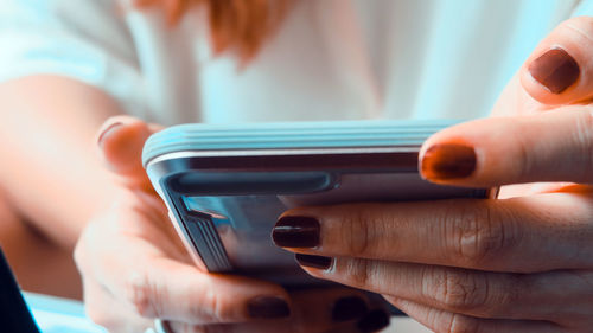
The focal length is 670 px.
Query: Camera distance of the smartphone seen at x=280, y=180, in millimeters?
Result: Approximately 155 mm.
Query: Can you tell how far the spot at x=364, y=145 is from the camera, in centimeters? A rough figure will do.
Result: I'd say 14 cm.
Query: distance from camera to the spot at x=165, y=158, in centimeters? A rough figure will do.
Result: The spot at x=165, y=158 sits about 15 cm away.
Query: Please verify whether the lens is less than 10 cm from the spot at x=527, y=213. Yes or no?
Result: no
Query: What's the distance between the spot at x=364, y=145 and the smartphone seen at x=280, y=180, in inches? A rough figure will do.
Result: Around 1 in, point to point.
